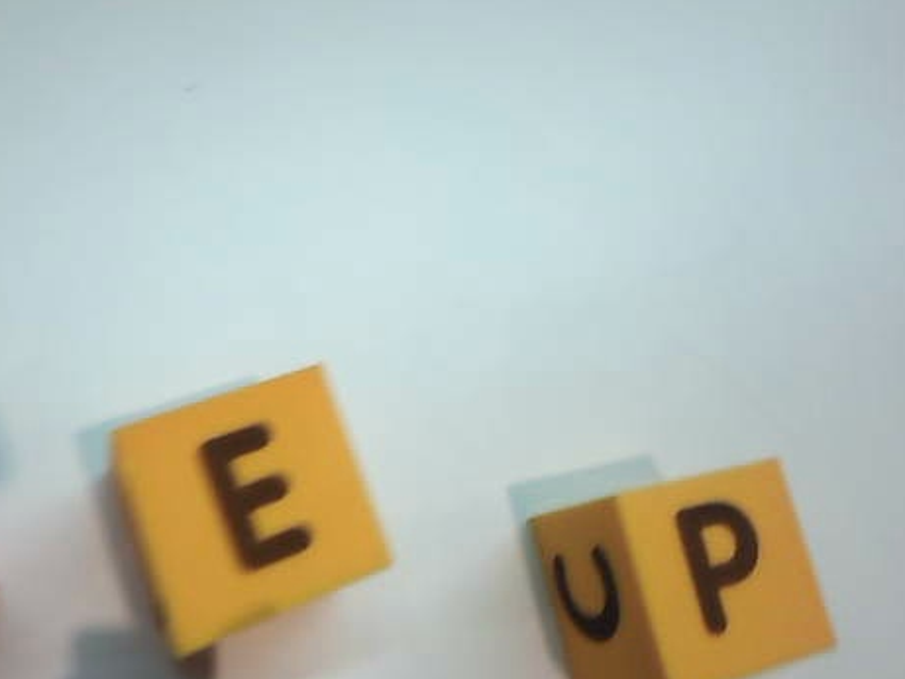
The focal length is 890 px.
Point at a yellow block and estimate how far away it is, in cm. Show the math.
Position in the image: (250, 511)
Opposite edges: (139, 546), (357, 469)
Size in pixels = sqrt((357 - 139)**2 + (546 - 469)**2) = 231 px
Real size ~ 5.1 cm
Distance from the camera = focal length * real size / size in pixels = 890 * 5.1 / 231 = 19.6 cm
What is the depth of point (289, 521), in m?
0.197
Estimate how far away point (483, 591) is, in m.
0.257
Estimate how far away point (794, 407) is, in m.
0.302
